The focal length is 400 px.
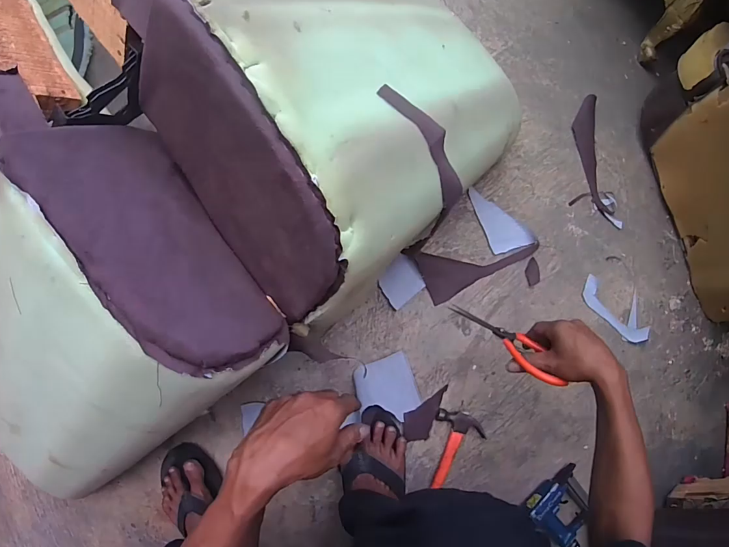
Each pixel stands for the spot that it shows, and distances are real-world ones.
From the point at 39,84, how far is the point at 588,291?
918 mm

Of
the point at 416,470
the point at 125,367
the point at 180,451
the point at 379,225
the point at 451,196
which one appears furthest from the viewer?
the point at 416,470

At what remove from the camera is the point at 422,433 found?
24.53 inches

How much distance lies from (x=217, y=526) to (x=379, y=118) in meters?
0.391

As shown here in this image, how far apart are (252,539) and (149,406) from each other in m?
0.159

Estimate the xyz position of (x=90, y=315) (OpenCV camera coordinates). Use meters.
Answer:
(-0.190, 0.034, 0.233)

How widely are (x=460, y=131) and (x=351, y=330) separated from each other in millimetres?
356

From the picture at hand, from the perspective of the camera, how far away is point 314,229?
28.5 cm

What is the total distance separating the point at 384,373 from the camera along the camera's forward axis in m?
0.639

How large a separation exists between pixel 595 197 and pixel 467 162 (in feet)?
1.585

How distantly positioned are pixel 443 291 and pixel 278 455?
1.426 feet

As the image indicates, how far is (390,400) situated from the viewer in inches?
24.63

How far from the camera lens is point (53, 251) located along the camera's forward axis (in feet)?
0.725

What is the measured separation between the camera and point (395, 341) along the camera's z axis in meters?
0.649

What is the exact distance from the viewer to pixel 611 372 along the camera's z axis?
0.381 meters

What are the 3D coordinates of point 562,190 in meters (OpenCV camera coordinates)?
(0.410, -0.155, 0.730)

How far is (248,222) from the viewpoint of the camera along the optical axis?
0.325m

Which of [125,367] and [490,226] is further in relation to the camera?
[490,226]

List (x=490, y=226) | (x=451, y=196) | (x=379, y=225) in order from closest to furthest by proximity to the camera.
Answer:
(x=379, y=225) < (x=451, y=196) < (x=490, y=226)

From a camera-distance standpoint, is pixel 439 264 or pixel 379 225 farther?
pixel 439 264

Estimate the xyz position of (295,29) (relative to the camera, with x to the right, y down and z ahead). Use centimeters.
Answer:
(-5.3, -21.5, 30.2)

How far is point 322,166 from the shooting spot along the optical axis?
0.276 m
